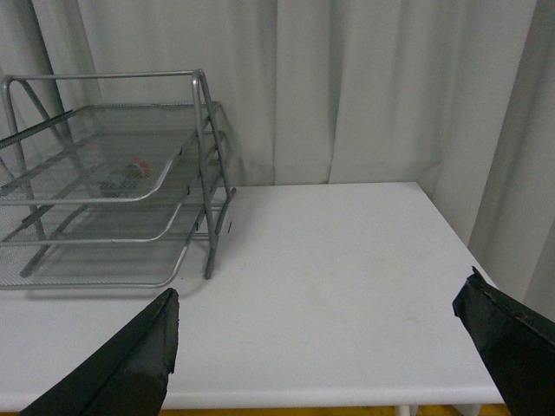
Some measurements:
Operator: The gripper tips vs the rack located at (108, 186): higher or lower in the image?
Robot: In the image, the gripper tips appear lower than the rack located at (108, 186).
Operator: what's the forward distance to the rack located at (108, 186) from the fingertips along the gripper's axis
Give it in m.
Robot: Roughly 0.321 meters.
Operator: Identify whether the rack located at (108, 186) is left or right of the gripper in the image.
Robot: For the rack located at (108, 186), it's left.
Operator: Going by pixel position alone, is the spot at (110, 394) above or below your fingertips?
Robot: The spot at (110, 394) appears below the fingertips in the photo.
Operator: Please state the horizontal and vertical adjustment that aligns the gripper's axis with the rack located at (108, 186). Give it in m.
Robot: Move the gripper 0.226 meters left and 0.123 meters down.
